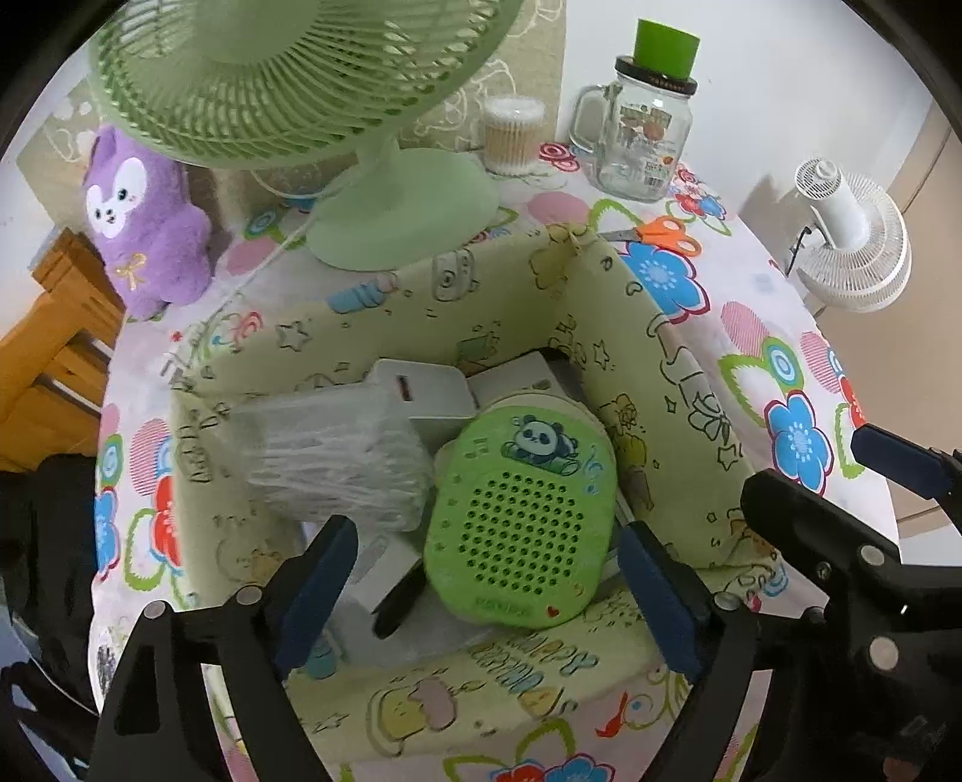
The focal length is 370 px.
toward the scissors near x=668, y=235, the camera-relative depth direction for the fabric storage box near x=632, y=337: farther
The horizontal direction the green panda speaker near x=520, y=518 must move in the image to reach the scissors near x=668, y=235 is right.
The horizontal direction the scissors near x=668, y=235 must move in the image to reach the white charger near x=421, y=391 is left.
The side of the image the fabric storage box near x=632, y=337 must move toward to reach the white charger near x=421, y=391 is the left.
